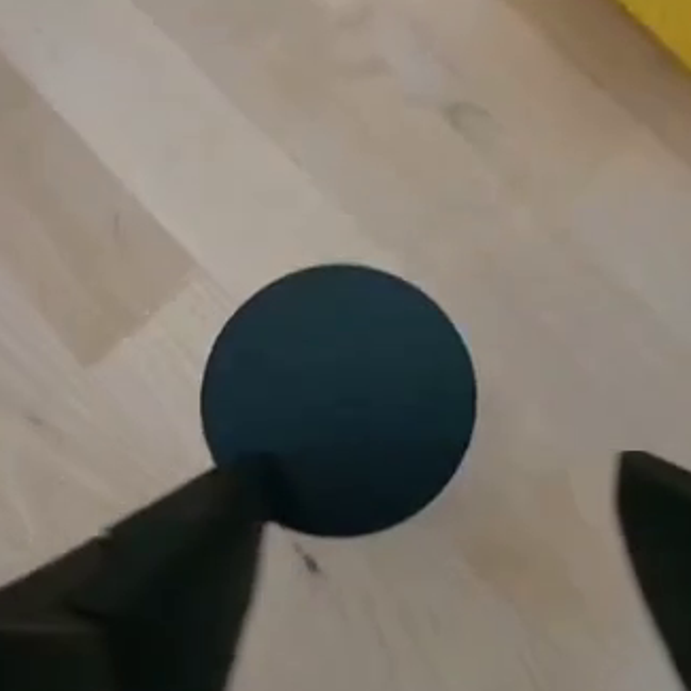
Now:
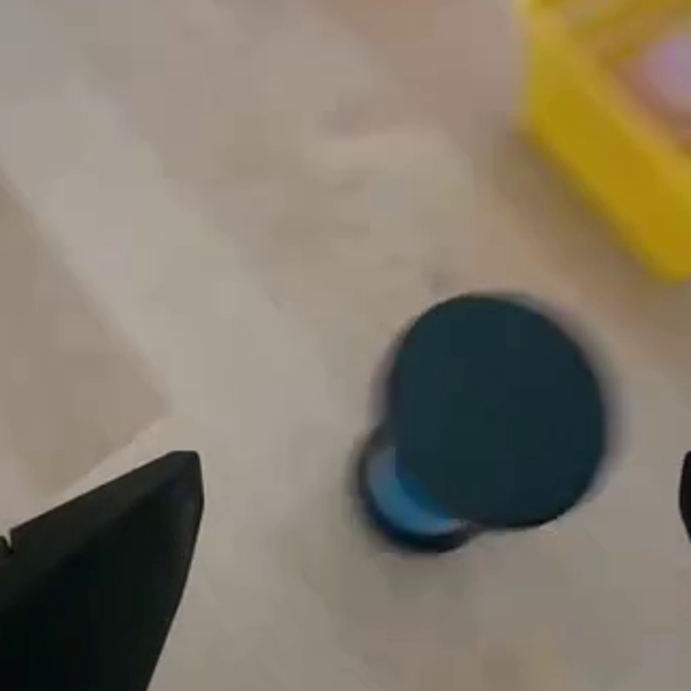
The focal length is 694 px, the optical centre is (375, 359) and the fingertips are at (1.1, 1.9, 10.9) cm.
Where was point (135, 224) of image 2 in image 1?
[135, 88]
